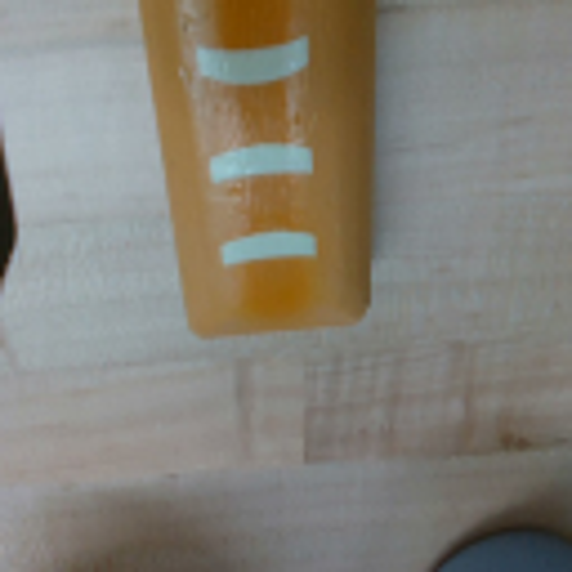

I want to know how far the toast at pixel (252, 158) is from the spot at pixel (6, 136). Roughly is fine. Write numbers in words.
Six centimetres
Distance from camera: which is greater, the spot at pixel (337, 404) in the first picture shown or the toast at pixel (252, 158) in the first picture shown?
The spot at pixel (337, 404) in the first picture shown
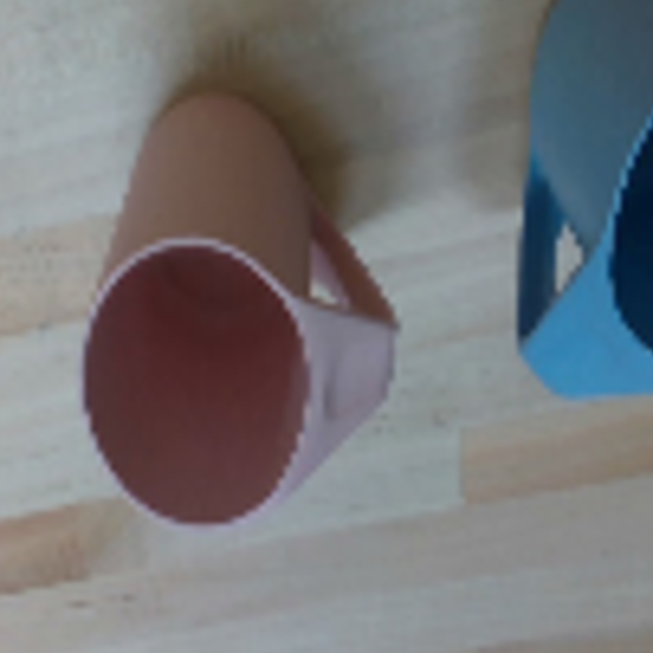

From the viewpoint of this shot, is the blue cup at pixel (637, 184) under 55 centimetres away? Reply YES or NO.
YES
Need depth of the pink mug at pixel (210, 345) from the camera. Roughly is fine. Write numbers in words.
Thirty-three centimetres
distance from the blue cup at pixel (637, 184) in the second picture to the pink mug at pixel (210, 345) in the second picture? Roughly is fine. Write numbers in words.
Eighteen centimetres
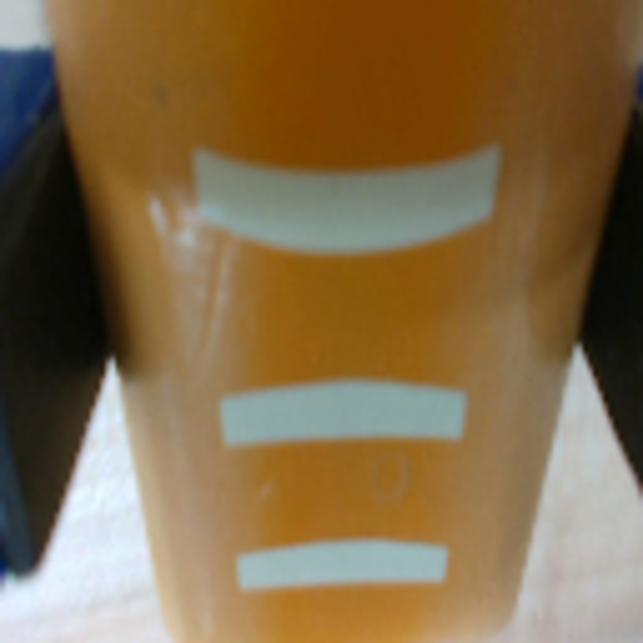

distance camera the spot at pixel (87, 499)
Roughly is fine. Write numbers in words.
Nine centimetres
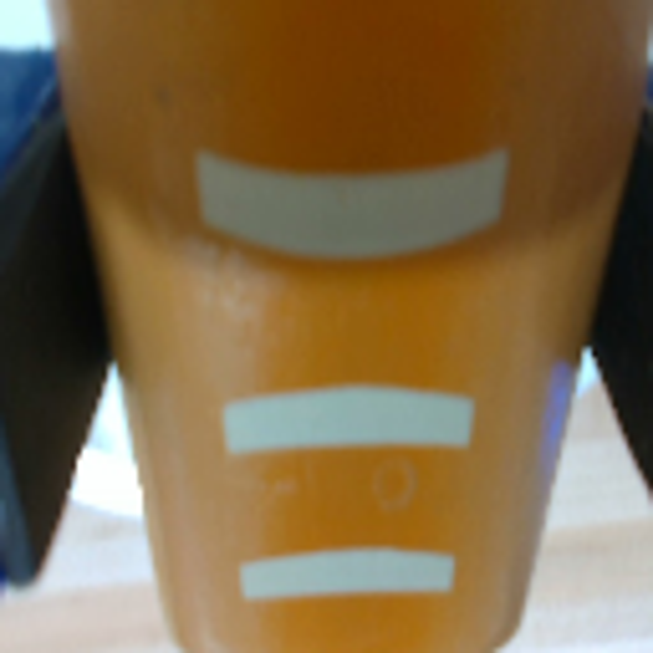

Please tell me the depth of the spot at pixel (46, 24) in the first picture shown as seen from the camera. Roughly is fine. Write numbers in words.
Eleven centimetres
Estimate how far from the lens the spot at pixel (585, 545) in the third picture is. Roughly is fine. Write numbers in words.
Ten centimetres
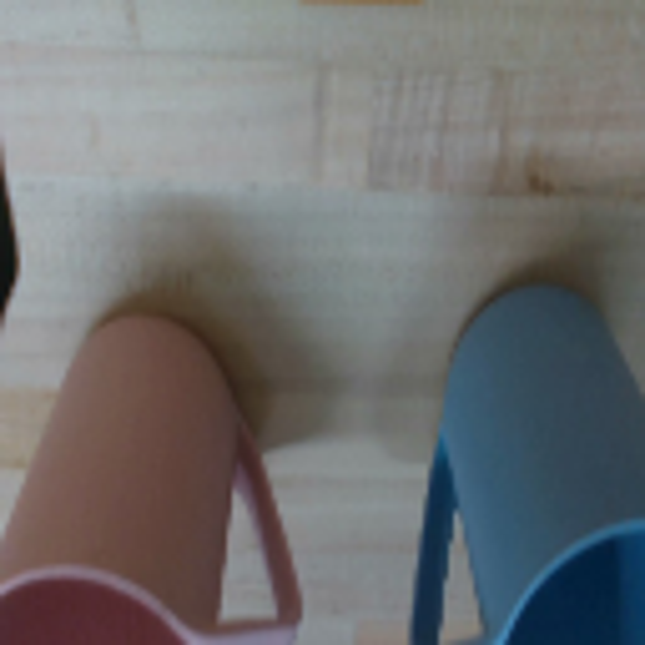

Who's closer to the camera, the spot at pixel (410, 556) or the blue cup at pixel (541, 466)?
The blue cup at pixel (541, 466)
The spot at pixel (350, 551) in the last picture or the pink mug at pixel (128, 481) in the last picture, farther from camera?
The spot at pixel (350, 551) in the last picture
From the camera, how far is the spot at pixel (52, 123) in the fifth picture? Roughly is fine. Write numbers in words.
Twenty-two centimetres
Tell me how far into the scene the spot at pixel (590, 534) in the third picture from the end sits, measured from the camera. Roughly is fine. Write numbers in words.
Ten centimetres
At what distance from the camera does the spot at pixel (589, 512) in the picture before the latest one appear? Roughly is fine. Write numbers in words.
Twenty-eight centimetres
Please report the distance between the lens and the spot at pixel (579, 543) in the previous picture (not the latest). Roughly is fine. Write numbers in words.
Twenty-eight centimetres
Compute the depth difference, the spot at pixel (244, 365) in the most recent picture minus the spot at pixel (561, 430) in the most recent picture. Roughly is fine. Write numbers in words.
Seven centimetres
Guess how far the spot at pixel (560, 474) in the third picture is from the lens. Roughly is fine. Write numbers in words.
Nine centimetres
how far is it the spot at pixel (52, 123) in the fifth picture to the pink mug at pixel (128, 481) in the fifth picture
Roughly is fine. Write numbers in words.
Ten centimetres
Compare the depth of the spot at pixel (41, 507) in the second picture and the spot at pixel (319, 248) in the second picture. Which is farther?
The spot at pixel (41, 507) in the second picture
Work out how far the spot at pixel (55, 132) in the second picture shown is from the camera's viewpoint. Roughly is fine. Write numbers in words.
Thirty-two centimetres
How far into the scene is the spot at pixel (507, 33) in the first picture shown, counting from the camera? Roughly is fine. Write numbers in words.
Twelve centimetres
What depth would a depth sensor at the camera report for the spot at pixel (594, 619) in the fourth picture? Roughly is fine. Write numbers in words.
Twenty-seven centimetres
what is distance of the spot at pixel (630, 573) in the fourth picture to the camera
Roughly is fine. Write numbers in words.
Twenty-eight centimetres
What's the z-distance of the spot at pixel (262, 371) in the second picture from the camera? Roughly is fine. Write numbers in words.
Thirty-one centimetres
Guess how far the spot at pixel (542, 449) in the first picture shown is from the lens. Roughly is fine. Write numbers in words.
Seventeen centimetres
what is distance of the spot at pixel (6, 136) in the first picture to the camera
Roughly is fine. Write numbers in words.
Twelve centimetres
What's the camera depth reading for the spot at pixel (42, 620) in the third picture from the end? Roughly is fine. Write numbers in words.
Ten centimetres
